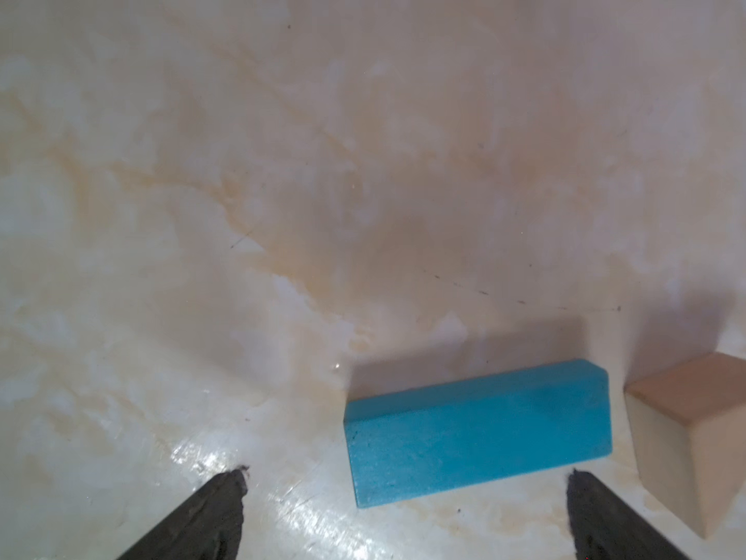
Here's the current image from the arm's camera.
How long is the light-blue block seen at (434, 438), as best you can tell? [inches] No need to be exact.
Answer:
3 in
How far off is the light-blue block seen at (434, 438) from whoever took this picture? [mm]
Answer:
113 mm
